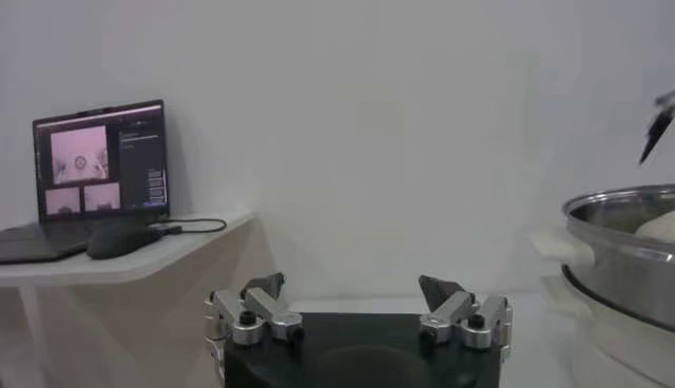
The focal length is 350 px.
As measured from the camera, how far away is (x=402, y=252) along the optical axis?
70.2 centimetres

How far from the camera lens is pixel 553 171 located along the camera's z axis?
0.638 metres

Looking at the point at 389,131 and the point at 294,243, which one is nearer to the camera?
the point at 389,131

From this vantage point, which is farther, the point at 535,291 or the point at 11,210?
the point at 11,210

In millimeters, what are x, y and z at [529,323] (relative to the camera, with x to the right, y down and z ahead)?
(316, 211, 570)

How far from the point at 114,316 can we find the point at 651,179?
3.828 feet

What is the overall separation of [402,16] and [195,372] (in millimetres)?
903

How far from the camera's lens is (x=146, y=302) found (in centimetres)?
81.3

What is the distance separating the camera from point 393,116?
67.2 centimetres

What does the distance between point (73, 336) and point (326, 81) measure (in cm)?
88.4

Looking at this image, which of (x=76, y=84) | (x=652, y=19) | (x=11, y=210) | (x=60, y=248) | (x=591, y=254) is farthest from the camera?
(x=11, y=210)

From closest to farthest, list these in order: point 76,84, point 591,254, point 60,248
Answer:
1. point 591,254
2. point 60,248
3. point 76,84

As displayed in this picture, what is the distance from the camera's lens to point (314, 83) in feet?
2.260

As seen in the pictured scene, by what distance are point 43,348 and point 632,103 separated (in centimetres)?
141.6

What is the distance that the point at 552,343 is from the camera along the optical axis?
0.512 meters

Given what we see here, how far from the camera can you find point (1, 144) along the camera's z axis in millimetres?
822

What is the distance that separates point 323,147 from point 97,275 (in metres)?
0.431

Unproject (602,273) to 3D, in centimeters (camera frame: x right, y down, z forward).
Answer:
(25.0, 7.4, 32.6)

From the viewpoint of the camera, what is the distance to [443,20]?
637 mm

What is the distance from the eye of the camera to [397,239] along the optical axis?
2.297 feet

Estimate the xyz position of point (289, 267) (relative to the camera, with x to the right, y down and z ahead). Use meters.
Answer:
(-0.107, 0.154, 0.744)

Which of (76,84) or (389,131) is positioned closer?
(389,131)

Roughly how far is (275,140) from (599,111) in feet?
1.984
